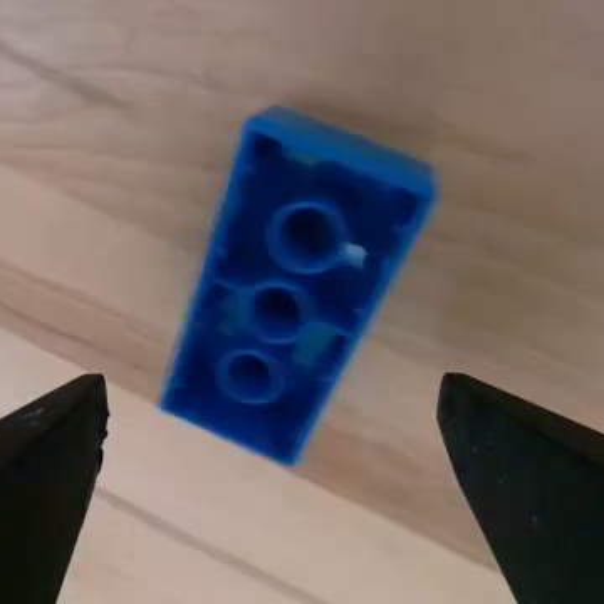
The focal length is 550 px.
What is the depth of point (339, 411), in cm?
13.1
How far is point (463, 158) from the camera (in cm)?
9.9
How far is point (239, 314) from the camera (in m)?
0.11
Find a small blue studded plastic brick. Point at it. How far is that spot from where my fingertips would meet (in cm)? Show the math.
Where the fingertips would meet: pixel (282, 403), depth ≈ 11.0 cm
Small blue studded plastic brick: pixel (331, 198), depth ≈ 9.7 cm
Ahead = object depth - fingertip depth = 9.7 - 11.0 = -1.3 cm
Right of the fingertips ≈ 0.7 cm
Down from the fingertips ≈ -3.9 cm
Distance = √(ahead² + right² + down²) = √((-1.3)² + 0.7² + (-3.9)²) = 4.2 cm
